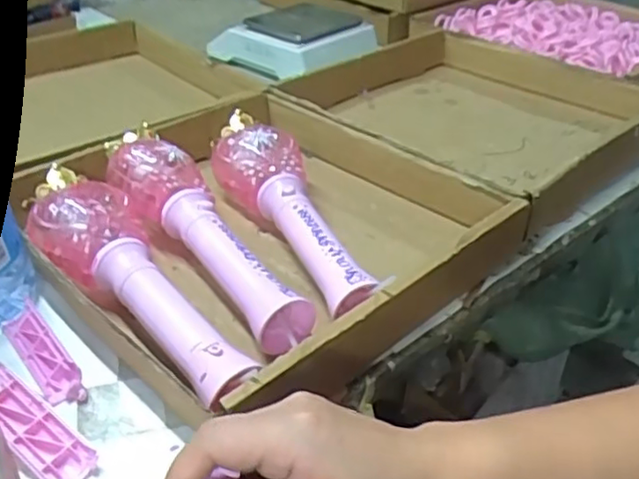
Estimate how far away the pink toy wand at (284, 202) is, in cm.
61.5
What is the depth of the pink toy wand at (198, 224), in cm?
58.8
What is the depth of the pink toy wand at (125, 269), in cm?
52.4
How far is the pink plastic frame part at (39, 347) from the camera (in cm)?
50.1
